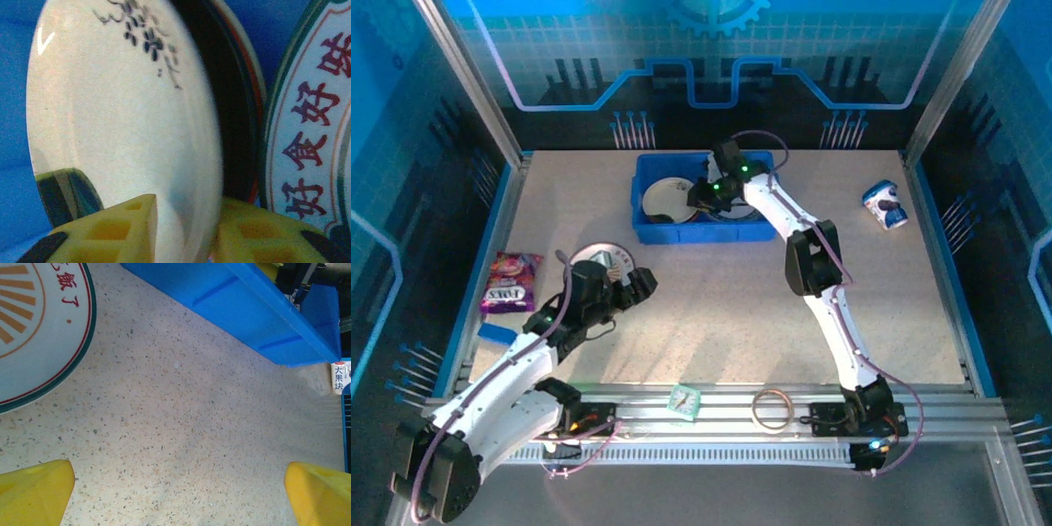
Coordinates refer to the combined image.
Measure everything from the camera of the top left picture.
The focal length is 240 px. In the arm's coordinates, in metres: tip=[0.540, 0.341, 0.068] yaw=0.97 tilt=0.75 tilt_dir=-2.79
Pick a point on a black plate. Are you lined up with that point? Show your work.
Black plate: at (227, 89)
Where the gripper would land, going straight down: (182, 206)
Error right in the picture ≈ 0.018 m
Error up in the picture ≈ 0.044 m
Picture right, in the arm's axes = (cos(yaw), sin(yaw)) = (cos(0.97), sin(0.97)) = (0.565, 0.825)
Picture up, in the arm's axes = (-sin(yaw), cos(yaw)) = (-0.825, 0.565)
Move = error right × picture right + error up × picture up = 0.018 × (0.565, 0.825) + 0.044 × (-0.825, 0.565) = (-0.026, 0.040) m
Target = tip + move = (0.540, 0.341) + (-0.026, 0.040) = (0.514, 0.381) m
Length of the move = √((-0.026)² + 0.040²) = 0.048 m
Lined up (within 0.02 m)? 0.048 ≥ 0.02, so no
